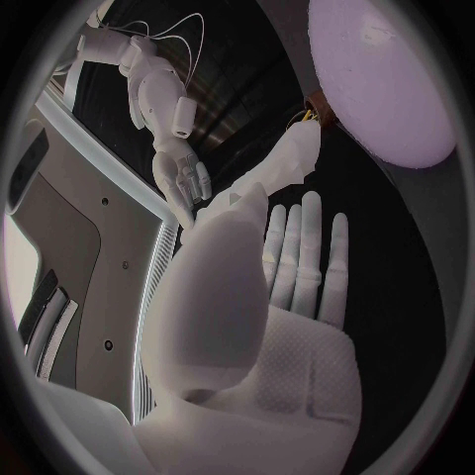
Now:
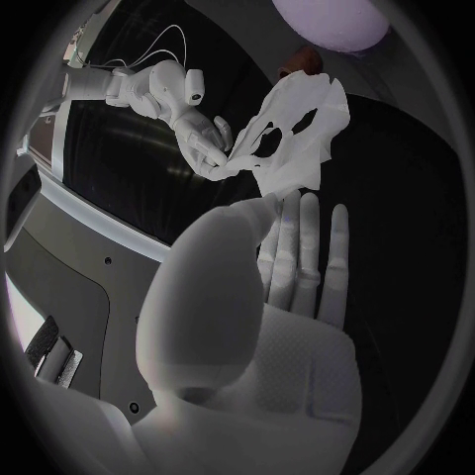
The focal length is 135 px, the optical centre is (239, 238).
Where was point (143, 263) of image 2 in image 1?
[138, 211]
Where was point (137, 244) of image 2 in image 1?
[135, 191]
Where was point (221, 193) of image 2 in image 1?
[226, 170]
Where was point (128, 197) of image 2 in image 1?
[134, 143]
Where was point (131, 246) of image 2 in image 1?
[129, 191]
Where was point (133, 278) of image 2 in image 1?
[126, 223]
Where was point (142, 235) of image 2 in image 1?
[143, 182]
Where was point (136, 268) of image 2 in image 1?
[130, 214]
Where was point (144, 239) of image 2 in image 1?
[144, 188]
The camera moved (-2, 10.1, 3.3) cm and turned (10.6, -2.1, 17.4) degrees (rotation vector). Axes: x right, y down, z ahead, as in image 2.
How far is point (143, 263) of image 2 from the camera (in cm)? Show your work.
Match in image 1: (138, 211)
Lens distortion: too large to triangulate
Depth ≈ 114.4 cm
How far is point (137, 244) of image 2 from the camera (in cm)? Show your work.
Match in image 1: (135, 191)
Lens distortion: too large to triangulate
Depth ≈ 116.2 cm
